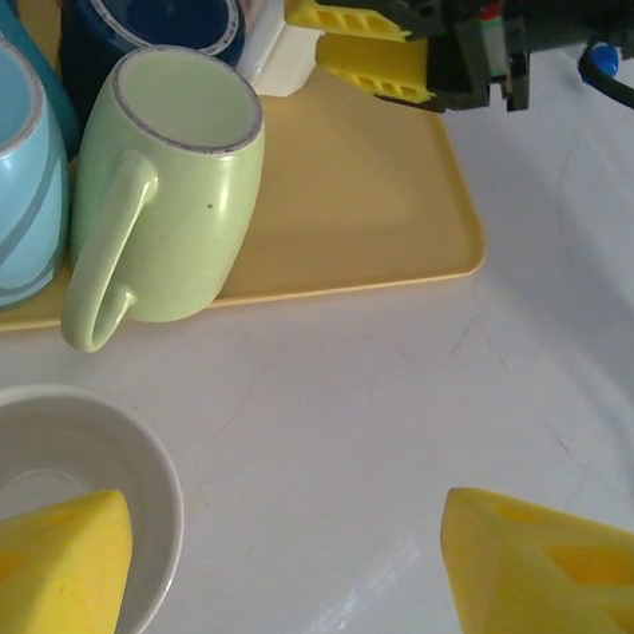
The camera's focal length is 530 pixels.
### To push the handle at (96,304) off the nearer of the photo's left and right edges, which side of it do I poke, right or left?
Right.

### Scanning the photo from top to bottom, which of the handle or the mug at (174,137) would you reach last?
The handle.

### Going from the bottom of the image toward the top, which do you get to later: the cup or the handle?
The cup.

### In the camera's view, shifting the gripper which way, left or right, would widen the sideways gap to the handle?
Right.

